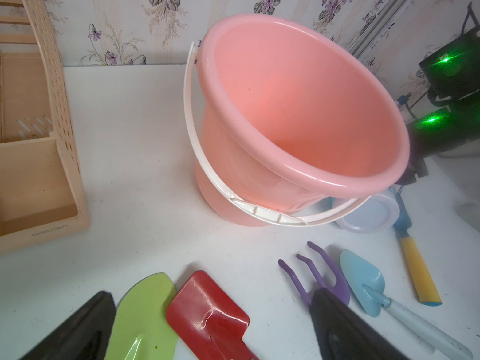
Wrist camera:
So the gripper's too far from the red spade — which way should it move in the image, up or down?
down
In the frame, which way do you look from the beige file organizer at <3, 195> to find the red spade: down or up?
down
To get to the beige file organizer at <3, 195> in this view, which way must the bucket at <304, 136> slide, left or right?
left
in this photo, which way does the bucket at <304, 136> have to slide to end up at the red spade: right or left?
left
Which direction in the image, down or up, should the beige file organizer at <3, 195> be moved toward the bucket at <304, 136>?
up
